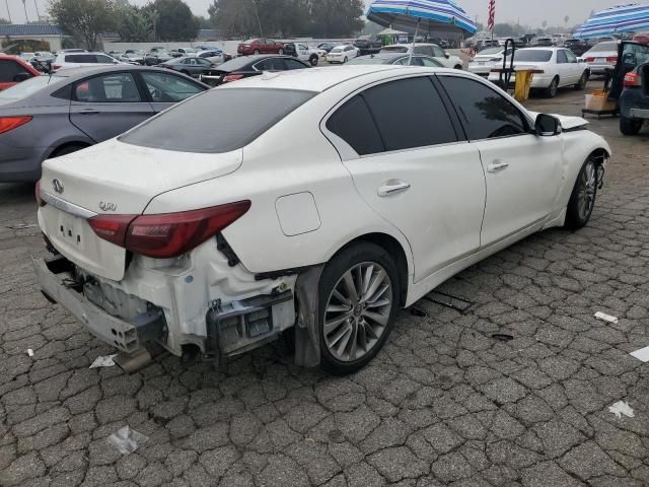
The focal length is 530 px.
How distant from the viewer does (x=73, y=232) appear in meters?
2.70

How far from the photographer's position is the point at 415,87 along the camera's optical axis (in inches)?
136

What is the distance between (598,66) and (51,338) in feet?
67.4

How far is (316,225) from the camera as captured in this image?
2.59m

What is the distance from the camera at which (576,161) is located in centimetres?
465

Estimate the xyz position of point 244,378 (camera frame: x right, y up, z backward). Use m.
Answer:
(-0.45, -0.77, -3.04)

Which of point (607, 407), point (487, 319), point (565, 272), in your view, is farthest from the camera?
point (565, 272)

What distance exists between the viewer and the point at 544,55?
1600 centimetres

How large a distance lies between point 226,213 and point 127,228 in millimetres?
432

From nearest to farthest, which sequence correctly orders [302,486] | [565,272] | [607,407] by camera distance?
[302,486] → [607,407] → [565,272]

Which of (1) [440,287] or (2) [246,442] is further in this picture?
(1) [440,287]

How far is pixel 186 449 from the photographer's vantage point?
2.51 metres

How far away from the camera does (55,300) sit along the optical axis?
2922 millimetres

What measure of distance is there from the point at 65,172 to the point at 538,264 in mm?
3604

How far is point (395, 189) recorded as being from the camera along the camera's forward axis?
9.82ft

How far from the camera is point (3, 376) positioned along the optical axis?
3.11m

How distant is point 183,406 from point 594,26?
18186 millimetres

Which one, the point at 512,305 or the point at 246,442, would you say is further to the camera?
the point at 512,305

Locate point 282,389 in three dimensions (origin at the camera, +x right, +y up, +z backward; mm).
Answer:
(-233, -805, -2939)

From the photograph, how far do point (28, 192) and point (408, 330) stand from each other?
233 inches

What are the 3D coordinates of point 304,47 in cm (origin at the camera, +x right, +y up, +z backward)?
(-162, 1608, -4356)

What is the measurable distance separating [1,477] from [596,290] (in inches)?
152

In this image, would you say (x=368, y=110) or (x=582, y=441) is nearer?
(x=582, y=441)
